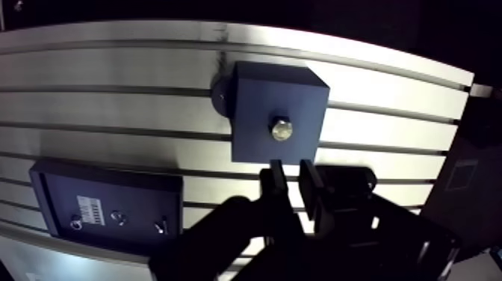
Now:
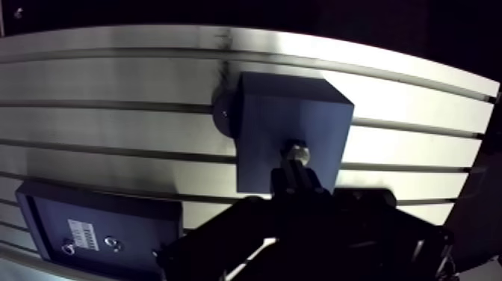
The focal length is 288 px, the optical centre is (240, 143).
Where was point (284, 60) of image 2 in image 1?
[274, 51]
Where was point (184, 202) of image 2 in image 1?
[184, 177]
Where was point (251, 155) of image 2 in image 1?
[243, 130]
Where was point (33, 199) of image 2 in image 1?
[45, 178]
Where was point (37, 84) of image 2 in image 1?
[53, 72]
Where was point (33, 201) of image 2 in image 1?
[44, 179]
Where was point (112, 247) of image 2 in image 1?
[117, 221]
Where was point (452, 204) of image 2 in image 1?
[431, 185]
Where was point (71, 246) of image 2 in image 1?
[79, 222]
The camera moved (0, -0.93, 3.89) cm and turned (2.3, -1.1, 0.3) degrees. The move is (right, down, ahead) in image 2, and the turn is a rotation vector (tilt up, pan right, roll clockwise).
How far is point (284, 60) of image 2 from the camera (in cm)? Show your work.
In image 1: (274, 51)
Lens distortion: small
Corrected for the turn = (274, 51) rotated by (-2.3, 1.1, -0.3) degrees = (279, 63)
Parallax in x = 279 − 284 = -5 px, too small to triangulate
Depth by eye ≈ 24.0 cm
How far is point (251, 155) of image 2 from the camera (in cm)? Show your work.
In image 1: (243, 130)
Lens distortion: small
Corrected for the turn = (243, 130) rotated by (-2.3, 1.1, -0.3) degrees = (248, 142)
Parallax in y = 142 − 155 = -13 px
Pixels from centre = 142 − 143 = -1 px
Depth = (focal length × move down − pixels from centre × move ahead) / parallax = (288 × (-0.93) − (-1) × 3.89) / (-13) = (-267.84 − (-3.89)) / (-13) = -263.95 / (-13) = 20.3 cm
